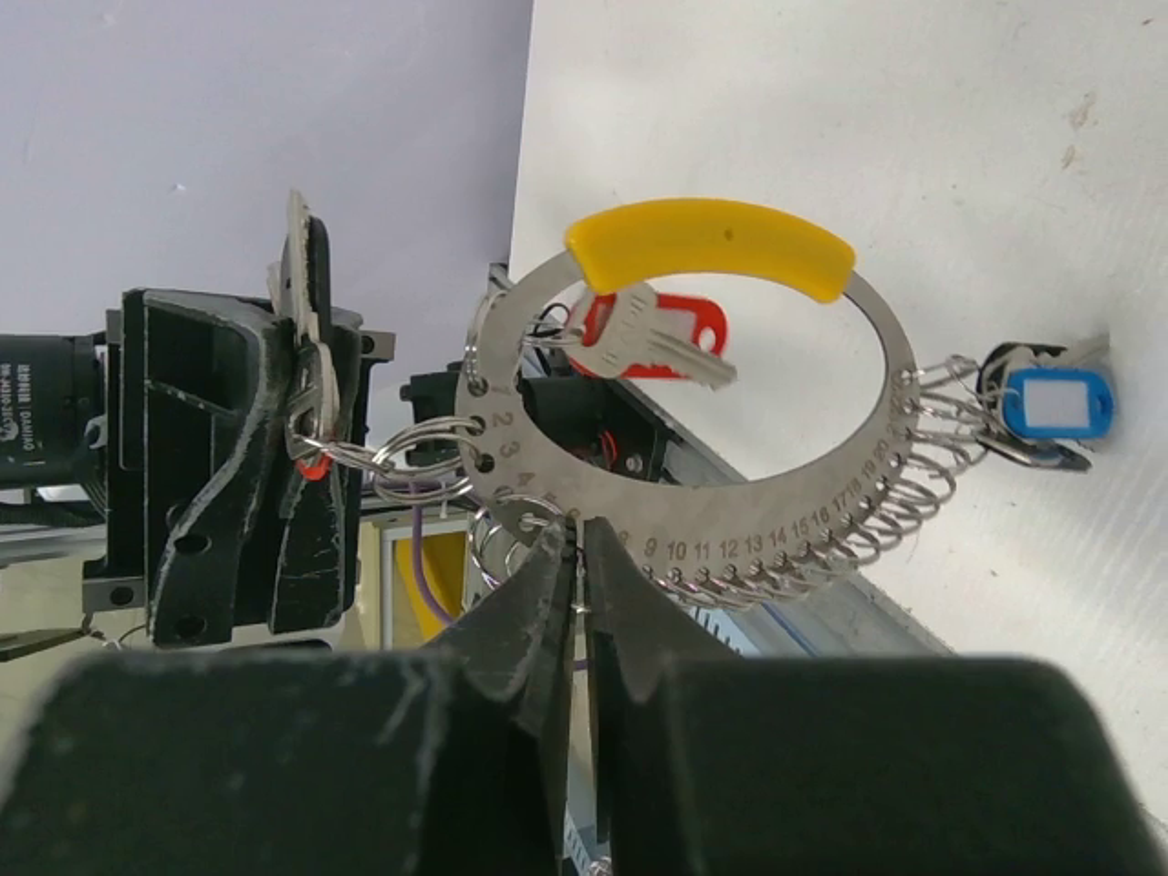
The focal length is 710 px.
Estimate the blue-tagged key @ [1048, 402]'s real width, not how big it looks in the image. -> 2.2 cm.
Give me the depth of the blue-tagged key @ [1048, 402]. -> 22.4 cm.
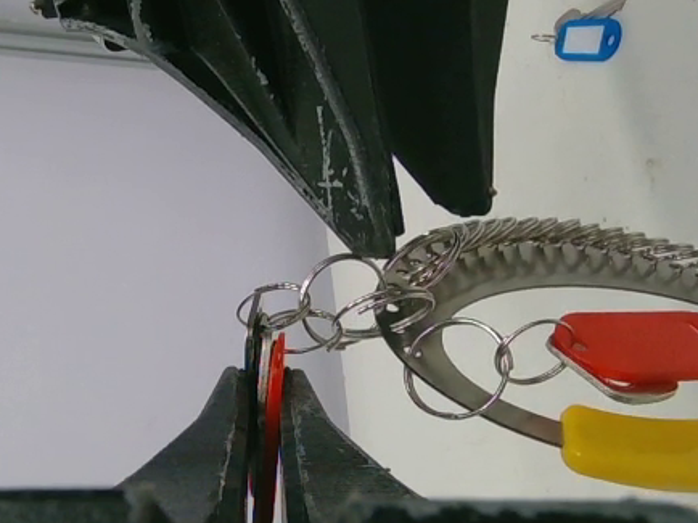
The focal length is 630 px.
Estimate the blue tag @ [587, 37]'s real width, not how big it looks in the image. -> 2.3 cm.
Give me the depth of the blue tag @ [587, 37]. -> 35.4 cm.
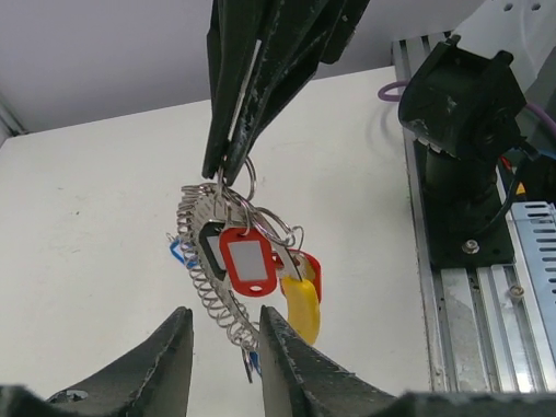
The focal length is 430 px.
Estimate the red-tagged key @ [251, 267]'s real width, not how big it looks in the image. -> 2.1 cm.
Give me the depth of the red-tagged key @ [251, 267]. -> 18.8 cm.
